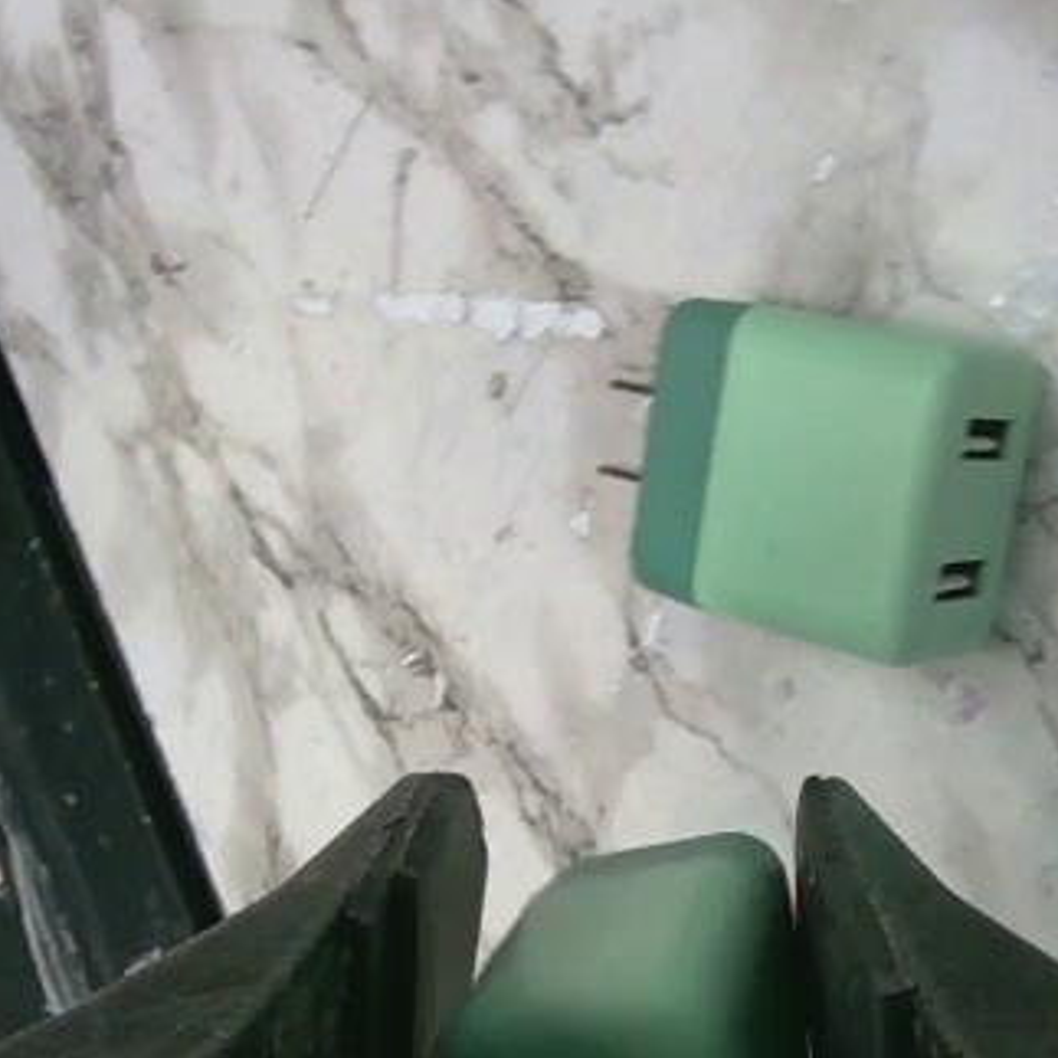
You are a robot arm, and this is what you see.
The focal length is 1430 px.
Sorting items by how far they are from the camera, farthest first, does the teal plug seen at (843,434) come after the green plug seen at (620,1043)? no
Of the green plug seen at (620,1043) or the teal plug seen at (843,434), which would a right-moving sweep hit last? the teal plug
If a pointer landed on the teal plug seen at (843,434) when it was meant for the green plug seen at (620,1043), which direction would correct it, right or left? left
